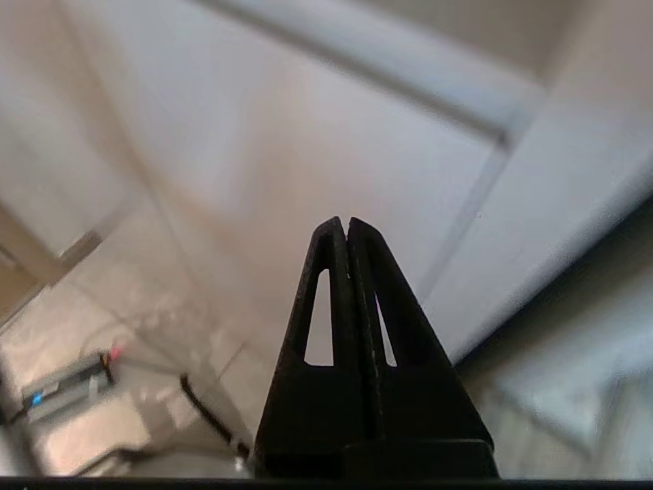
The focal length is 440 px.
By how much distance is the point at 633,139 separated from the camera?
0.674 ft

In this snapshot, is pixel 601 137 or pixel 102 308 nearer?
pixel 601 137

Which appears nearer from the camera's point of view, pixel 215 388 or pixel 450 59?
pixel 450 59

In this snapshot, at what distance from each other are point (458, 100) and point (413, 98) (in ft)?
0.09

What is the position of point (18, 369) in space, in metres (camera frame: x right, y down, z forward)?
(-0.927, 0.372, 1.272)

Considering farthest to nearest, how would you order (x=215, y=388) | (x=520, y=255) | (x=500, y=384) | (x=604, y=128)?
1. (x=215, y=388)
2. (x=500, y=384)
3. (x=520, y=255)
4. (x=604, y=128)

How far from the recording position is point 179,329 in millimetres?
1302

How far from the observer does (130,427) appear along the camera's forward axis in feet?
3.83

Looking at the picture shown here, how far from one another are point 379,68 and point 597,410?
345mm

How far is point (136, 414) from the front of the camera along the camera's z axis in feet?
3.89

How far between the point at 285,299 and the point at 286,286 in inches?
2.51

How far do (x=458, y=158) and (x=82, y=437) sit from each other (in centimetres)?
129.2

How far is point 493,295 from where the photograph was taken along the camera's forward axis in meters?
0.38

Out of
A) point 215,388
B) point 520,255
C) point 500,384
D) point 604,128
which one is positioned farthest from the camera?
point 215,388

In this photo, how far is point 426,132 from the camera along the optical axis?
269 mm

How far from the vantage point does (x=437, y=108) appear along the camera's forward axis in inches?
9.79

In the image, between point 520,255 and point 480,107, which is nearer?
point 480,107

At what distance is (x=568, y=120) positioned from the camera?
211 millimetres

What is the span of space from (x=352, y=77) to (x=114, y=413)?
1.24m

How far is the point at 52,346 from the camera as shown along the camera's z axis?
1308mm

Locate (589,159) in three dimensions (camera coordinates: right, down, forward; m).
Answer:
(0.130, -0.043, 0.224)

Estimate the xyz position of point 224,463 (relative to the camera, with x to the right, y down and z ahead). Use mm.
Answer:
(-219, 461, 920)

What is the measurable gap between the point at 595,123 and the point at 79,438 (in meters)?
1.37
